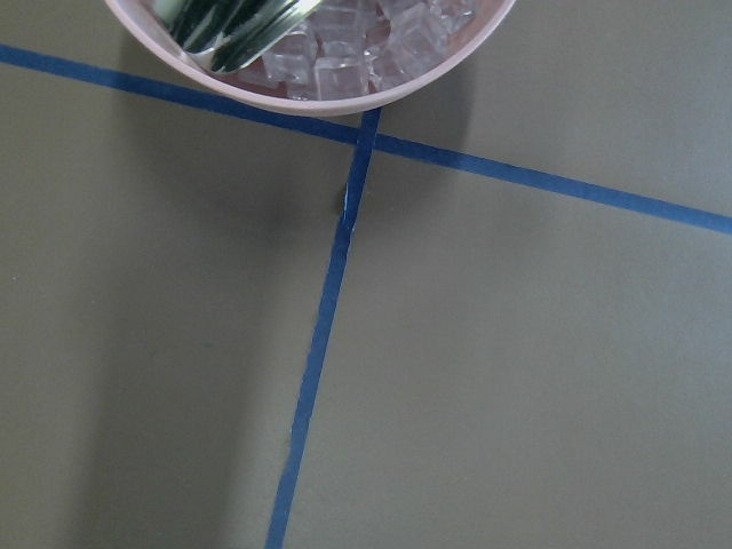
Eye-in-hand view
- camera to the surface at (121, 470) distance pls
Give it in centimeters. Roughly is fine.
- Roughly 31 cm from the viewpoint.
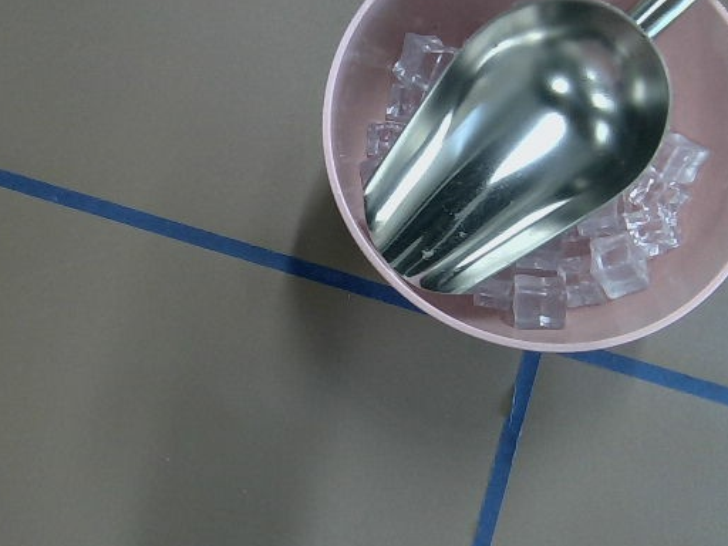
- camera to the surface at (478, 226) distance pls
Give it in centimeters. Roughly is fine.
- Roughly 32 cm from the viewpoint.
